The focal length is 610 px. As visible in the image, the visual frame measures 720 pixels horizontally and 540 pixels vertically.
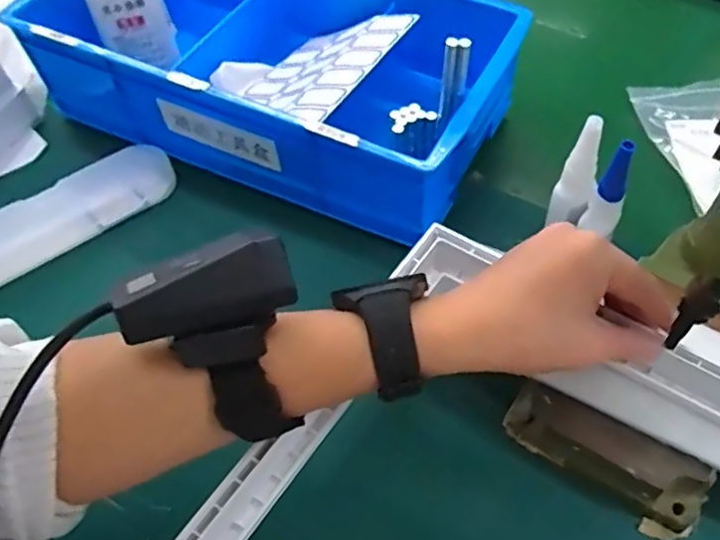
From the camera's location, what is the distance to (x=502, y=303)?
0.290 meters

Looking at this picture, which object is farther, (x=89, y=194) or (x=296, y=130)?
(x=89, y=194)

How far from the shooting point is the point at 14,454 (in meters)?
0.250

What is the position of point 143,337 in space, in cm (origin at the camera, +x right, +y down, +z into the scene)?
(-8.3, 2.8, 25.1)

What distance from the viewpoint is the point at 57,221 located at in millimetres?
475

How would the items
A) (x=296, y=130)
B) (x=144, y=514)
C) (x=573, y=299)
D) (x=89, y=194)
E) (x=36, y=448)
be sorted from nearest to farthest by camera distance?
(x=36, y=448) < (x=573, y=299) < (x=144, y=514) < (x=296, y=130) < (x=89, y=194)

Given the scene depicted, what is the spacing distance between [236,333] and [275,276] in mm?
30

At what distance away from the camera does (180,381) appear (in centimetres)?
26.8

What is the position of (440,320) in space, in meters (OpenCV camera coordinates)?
(0.039, 0.024, 0.285)

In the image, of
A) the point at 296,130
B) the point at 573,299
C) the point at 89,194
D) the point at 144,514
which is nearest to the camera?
the point at 573,299

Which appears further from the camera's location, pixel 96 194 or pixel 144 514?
pixel 96 194

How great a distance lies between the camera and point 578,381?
34.8 centimetres

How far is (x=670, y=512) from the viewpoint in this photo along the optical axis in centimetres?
32.5

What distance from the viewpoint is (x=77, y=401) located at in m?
0.259

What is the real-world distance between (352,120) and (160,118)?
0.149 meters

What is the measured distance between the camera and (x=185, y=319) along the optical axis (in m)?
0.255

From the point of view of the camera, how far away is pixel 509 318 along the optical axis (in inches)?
11.27

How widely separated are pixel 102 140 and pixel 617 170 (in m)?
0.437

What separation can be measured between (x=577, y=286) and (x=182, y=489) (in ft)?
0.829

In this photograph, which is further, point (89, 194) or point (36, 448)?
point (89, 194)

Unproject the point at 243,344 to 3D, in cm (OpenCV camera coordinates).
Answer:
(-4.8, 3.3, 26.6)

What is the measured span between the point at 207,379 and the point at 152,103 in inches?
11.24
